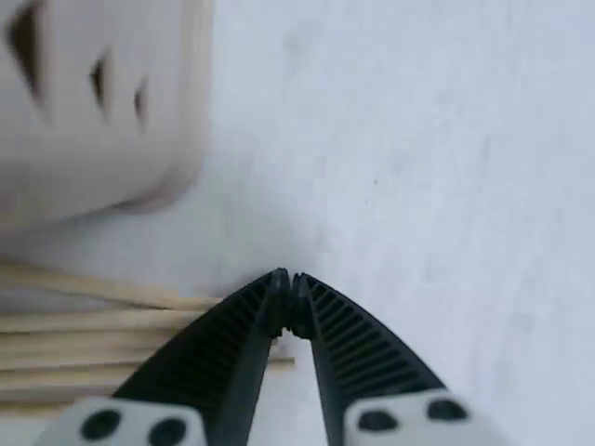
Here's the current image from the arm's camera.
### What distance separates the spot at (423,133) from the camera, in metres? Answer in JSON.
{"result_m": 0.148}

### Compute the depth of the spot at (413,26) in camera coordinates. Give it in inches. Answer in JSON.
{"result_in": 5.7}

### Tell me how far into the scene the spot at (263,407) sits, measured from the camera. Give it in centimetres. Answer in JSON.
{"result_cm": 15.8}

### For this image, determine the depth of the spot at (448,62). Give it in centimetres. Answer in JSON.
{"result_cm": 14.6}

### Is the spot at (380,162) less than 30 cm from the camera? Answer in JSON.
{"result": true}

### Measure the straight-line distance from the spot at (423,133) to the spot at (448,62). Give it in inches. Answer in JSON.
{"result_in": 1.0}

